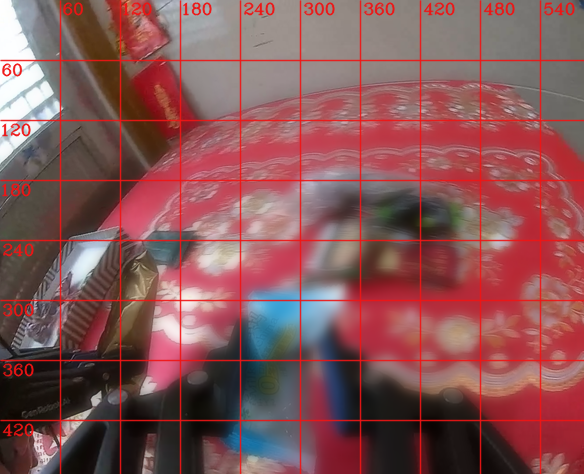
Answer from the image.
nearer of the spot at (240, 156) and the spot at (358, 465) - the spot at (358, 465)
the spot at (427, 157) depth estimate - 28.1 centimetres
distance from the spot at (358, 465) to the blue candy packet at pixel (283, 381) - 8.8 centimetres
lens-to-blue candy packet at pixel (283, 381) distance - 9.3 centimetres
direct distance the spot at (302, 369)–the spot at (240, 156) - 39.3 centimetres
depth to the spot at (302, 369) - 9.9 centimetres
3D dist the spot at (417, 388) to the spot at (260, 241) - 19.5 centimetres
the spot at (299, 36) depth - 48.4 centimetres
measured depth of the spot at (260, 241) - 27.1 centimetres
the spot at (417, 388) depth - 13.4 centimetres
